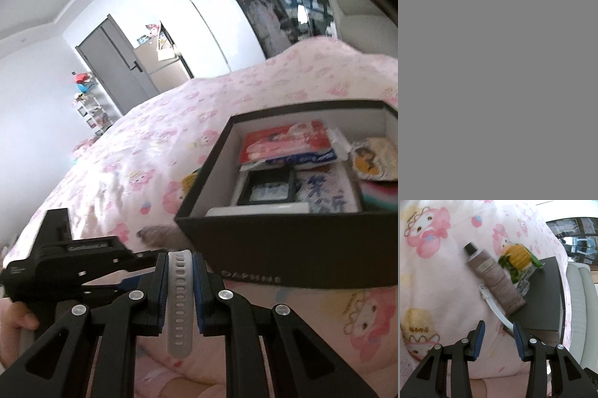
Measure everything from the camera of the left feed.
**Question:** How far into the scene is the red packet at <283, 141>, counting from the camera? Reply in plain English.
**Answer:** The depth is 0.245 m.

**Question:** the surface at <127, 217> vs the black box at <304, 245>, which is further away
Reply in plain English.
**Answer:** The surface at <127, 217> is further.

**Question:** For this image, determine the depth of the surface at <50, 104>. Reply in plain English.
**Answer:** The depth is 1.669 m.

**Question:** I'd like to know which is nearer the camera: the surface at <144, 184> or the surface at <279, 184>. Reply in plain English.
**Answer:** The closer one is the surface at <279, 184>.

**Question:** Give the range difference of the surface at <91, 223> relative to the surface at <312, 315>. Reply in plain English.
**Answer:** Looks like 0.258 m.

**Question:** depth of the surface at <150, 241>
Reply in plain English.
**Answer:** 0.277 m, roughly.

